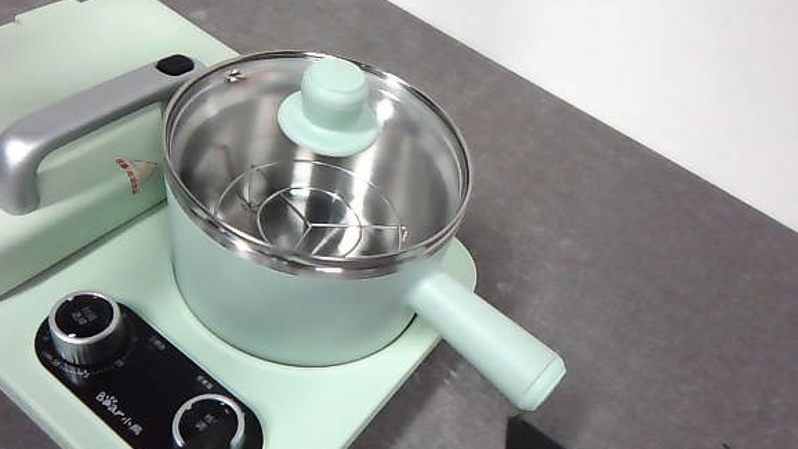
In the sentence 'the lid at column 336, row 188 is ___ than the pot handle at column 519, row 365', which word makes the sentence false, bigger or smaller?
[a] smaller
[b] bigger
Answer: [a]
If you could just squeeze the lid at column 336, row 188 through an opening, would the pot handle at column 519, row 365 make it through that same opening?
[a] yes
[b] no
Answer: [a]
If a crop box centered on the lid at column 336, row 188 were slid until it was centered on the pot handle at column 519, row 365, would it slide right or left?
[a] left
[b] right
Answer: [b]
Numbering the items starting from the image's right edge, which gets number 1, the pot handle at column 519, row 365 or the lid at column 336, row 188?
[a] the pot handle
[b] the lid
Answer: [a]
